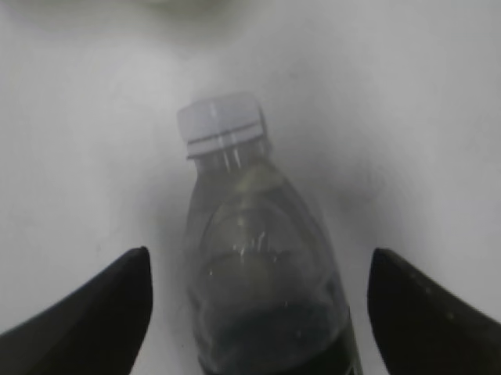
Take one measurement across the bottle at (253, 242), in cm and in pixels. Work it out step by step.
True size ≈ 6.4 cm
Edge pixels: (185, 256), (320, 229)
Apparent size = sqrt((320 - 185)^2 + (256 - 229)^2) = 138 px
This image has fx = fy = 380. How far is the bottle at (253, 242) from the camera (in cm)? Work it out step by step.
Depth = focal length * true size / apparent size = 380 * 6.4 / 138 = 17.6 cm
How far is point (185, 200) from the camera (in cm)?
17.7
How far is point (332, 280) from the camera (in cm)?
18.3
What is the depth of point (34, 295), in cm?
17.9
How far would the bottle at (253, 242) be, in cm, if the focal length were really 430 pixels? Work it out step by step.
Depth = focal length * true size / apparent size = 430 * 6.4 / 138 = 19.9 cm
